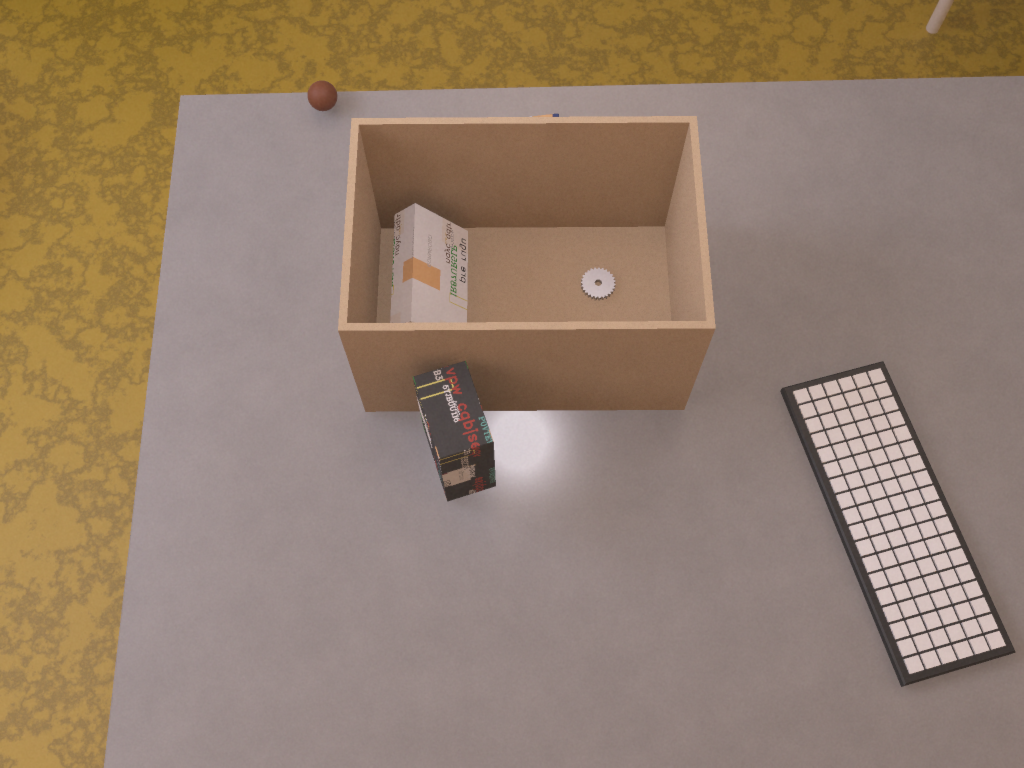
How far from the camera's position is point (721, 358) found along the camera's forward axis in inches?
52.20

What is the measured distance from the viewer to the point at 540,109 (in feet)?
4.830

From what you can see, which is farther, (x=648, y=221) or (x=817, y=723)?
(x=648, y=221)

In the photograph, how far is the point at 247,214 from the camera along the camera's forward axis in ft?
4.619

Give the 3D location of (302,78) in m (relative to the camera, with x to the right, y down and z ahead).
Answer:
(-0.456, -0.665, 2.373)

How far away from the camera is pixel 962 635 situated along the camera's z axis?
117.7 cm

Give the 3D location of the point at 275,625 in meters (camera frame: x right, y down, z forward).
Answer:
(-0.260, 0.266, 1.200)

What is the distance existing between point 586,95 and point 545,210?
0.222m

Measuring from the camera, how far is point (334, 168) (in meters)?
1.435

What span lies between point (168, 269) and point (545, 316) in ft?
1.574

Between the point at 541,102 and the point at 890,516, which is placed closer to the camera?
the point at 890,516

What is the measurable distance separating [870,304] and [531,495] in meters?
0.490

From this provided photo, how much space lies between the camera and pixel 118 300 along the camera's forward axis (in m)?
2.159

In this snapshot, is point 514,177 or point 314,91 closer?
point 514,177

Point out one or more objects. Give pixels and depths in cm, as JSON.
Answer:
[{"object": "box", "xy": [456, 430], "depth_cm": 113.0}, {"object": "ball", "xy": [322, 95], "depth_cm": 143.8}]

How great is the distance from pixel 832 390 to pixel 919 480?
14.1 cm

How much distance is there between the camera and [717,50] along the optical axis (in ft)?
7.876

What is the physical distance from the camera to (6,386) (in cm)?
208.7
